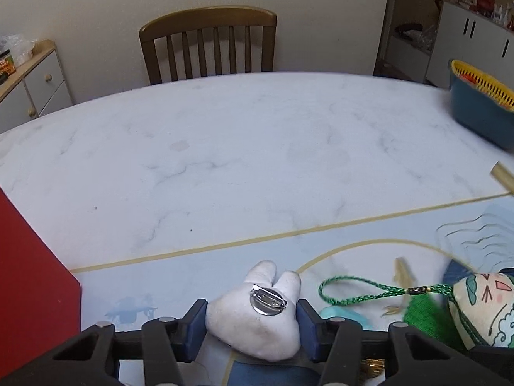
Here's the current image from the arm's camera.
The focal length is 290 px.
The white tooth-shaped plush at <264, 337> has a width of 4.6 cm.
